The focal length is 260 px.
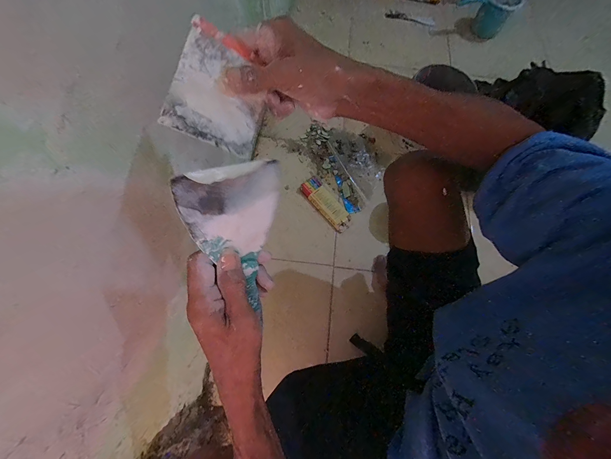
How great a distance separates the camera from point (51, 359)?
21.9 cm

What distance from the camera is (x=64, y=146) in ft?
0.68

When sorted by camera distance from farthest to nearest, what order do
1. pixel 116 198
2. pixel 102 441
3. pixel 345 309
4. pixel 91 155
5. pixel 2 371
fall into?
1. pixel 345 309
2. pixel 102 441
3. pixel 116 198
4. pixel 91 155
5. pixel 2 371

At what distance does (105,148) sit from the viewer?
0.816 feet

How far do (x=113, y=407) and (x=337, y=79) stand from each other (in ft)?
1.41

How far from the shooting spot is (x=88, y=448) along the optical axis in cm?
27.0

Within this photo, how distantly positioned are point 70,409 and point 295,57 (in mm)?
378

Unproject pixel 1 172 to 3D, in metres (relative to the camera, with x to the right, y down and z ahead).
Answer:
(-0.195, -0.036, 0.170)

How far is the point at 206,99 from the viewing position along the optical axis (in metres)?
0.24

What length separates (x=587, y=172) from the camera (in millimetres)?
230

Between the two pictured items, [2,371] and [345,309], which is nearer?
[2,371]

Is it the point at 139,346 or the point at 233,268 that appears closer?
the point at 233,268

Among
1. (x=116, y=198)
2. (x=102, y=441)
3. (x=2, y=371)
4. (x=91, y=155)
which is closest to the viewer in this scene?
(x=2, y=371)

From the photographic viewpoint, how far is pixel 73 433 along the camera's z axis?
0.24 metres

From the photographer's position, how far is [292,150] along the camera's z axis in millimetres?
836

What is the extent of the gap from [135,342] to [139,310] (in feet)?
0.14

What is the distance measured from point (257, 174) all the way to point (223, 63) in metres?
0.11

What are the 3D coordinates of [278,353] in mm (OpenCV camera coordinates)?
(-63, 291, 623)

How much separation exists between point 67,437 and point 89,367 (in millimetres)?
55

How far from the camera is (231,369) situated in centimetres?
22.2

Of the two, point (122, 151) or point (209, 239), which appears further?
point (122, 151)

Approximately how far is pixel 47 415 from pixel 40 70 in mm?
267

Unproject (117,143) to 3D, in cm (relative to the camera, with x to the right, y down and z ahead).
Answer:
(-18.8, -8.6, 26.5)
